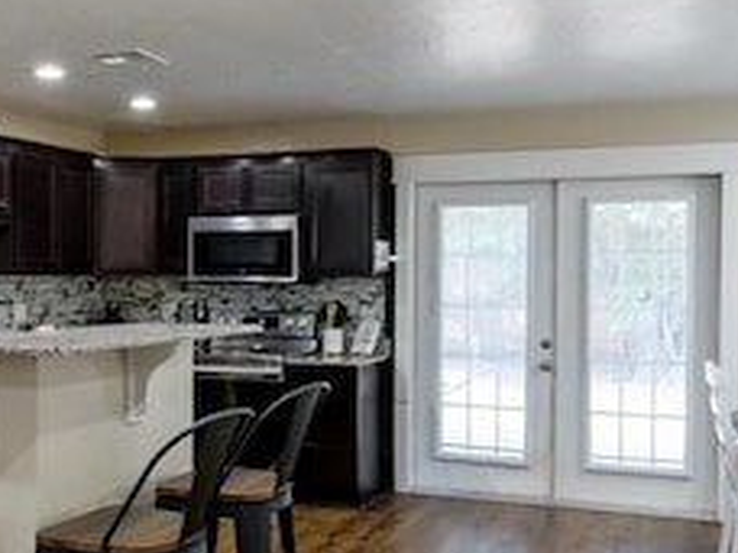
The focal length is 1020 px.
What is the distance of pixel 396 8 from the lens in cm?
396

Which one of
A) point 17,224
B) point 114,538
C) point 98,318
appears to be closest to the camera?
point 114,538

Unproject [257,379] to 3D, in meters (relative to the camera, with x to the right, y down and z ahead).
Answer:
(-0.71, 0.63, 6.27)

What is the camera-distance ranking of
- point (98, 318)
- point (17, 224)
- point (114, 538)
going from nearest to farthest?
point (114, 538), point (17, 224), point (98, 318)

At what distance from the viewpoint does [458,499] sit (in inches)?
261

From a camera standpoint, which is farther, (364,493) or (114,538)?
(364,493)

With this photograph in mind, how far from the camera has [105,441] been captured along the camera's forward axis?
295 centimetres

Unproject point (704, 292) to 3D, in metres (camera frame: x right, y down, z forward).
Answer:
(1.92, 0.08, 6.29)

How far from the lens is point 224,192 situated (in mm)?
6713

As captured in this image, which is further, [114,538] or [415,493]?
[415,493]

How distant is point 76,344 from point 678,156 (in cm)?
452

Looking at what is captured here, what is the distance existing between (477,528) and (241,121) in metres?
3.04

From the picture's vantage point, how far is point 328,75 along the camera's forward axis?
530cm

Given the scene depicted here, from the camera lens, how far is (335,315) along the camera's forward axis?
6.77m

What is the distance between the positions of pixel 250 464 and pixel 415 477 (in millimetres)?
1175

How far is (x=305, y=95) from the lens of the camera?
5.91 m

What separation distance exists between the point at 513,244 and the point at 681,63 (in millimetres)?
1829

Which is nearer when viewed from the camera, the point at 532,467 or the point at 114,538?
the point at 114,538

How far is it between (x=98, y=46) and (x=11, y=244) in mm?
1879

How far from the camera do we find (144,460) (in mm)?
3194

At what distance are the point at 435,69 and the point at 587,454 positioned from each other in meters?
2.73

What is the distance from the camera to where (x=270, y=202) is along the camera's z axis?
664 cm

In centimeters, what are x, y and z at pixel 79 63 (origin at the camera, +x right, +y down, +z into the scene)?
(-143, -105, 483)
